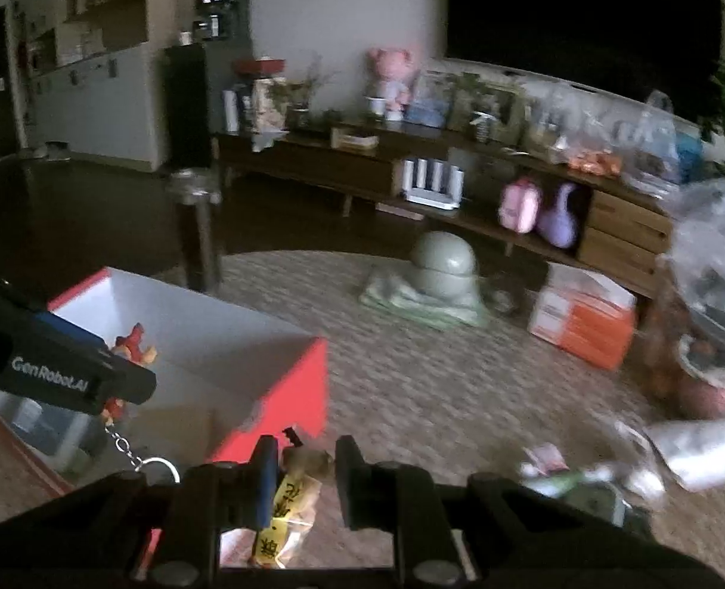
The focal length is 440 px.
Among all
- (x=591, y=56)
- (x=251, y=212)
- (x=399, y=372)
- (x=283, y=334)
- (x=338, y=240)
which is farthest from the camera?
(x=251, y=212)

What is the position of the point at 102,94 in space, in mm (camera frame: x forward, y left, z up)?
(2824, 1965, 1651)

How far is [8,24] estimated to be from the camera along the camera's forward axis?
3049 millimetres

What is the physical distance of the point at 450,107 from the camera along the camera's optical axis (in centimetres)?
191.9

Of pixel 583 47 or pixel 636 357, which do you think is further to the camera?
pixel 583 47

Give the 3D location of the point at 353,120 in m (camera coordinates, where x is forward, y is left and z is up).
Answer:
(2.054, 0.025, 0.846)

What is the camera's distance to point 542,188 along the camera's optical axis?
168.4 centimetres

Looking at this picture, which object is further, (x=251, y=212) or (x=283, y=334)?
(x=251, y=212)

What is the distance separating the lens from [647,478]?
13.11 inches

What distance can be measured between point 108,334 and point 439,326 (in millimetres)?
412

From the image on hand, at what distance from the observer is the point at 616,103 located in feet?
4.88

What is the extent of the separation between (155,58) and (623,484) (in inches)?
126.93

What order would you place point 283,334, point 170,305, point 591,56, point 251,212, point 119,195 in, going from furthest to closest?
point 119,195 → point 251,212 → point 591,56 → point 170,305 → point 283,334

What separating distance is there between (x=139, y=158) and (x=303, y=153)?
1.56 m

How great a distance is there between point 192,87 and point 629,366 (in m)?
2.62

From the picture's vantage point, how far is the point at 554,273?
56.5cm

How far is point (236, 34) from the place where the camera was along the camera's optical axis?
228.5 centimetres

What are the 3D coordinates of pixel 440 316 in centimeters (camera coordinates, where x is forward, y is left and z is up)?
(57.9, -10.3, -2.8)

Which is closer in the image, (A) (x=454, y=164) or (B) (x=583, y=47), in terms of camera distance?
(B) (x=583, y=47)

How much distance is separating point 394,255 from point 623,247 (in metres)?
0.93

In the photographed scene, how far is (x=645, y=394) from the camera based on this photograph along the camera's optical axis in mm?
478

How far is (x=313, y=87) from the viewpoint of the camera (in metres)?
2.29

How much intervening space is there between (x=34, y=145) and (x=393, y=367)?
524.1 cm
